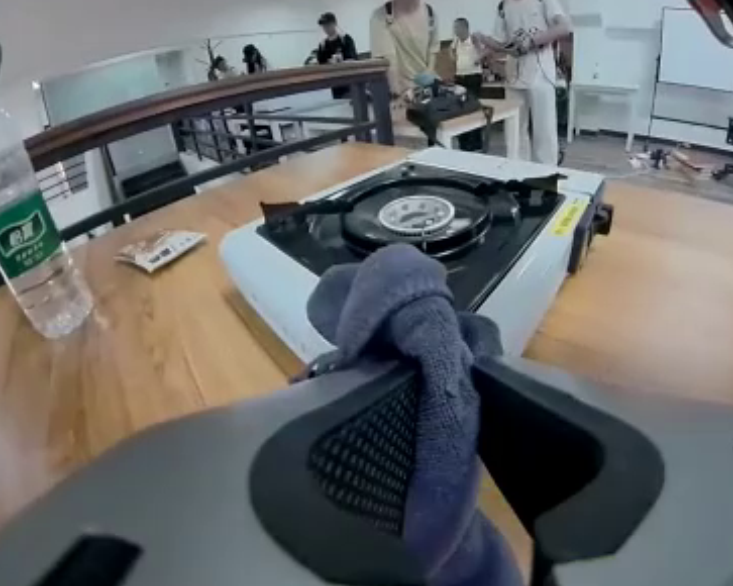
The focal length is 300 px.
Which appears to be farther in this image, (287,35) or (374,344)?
(287,35)

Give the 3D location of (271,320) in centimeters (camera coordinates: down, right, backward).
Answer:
(2.1, -7.0, -23.5)

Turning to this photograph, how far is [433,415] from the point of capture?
95mm

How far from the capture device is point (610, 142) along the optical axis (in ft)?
8.289

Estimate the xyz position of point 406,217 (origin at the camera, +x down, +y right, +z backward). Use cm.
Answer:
(-6.8, 3.5, -26.9)

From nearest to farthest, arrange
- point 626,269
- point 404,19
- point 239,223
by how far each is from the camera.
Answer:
point 626,269 < point 239,223 < point 404,19

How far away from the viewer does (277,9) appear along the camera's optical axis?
13.492ft

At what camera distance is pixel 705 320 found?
0.582ft

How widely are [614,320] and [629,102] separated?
13.560ft

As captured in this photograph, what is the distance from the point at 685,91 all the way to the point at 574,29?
5.246ft

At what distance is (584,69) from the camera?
242.6 centimetres

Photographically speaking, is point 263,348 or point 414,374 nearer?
point 414,374

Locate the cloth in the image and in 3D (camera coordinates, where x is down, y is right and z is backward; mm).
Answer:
(445,399), at (33, 23, -93)

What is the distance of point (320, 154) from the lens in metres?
0.788

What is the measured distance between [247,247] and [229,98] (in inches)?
26.84

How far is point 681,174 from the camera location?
172.3 centimetres

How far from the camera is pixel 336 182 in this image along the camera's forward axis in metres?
0.592

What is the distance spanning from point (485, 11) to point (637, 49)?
86.87 inches
